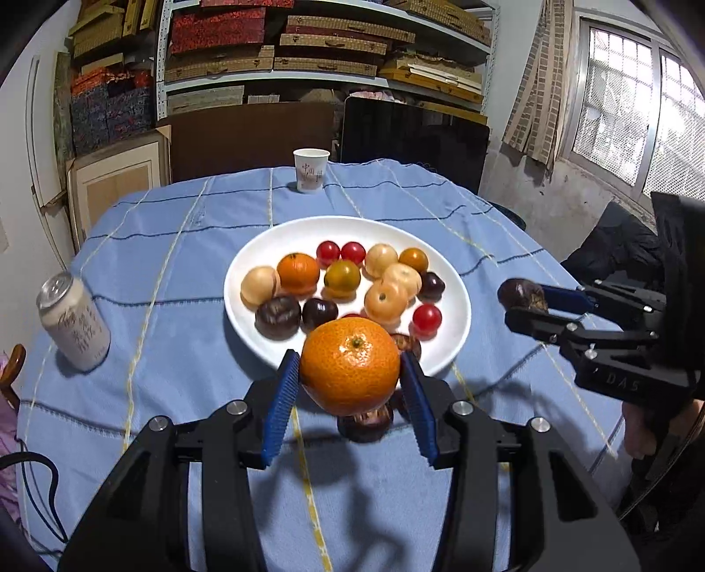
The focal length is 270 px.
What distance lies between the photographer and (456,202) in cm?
54.7

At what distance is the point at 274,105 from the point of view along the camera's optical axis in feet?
3.417

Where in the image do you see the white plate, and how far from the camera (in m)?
[246,317], 0.239 m

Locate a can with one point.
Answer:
(75,326)

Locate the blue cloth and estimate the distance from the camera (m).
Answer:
(176, 247), 0.340 m

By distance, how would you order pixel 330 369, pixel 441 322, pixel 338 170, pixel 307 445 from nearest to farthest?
pixel 330 369
pixel 307 445
pixel 441 322
pixel 338 170

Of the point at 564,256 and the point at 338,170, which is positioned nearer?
the point at 338,170

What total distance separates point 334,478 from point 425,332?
155mm

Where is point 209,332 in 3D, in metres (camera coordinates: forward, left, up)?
(0.242, 0.138, -0.042)

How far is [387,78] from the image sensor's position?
1120 millimetres

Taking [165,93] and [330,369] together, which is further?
[165,93]

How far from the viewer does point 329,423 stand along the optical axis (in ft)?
0.636

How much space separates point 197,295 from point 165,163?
3.686 feet

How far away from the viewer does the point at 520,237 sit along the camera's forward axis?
468mm

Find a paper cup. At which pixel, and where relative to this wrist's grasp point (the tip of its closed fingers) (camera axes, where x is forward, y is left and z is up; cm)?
(311,170), offset (35.3, 7.1, 26.7)

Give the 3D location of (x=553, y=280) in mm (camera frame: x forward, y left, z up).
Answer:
(379, -362, 17)

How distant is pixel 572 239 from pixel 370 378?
63.83 inches

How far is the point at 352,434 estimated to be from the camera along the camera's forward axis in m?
0.180

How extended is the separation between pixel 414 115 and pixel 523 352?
4.510 feet

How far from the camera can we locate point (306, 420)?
0.193 m

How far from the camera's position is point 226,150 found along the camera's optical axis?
1.079m
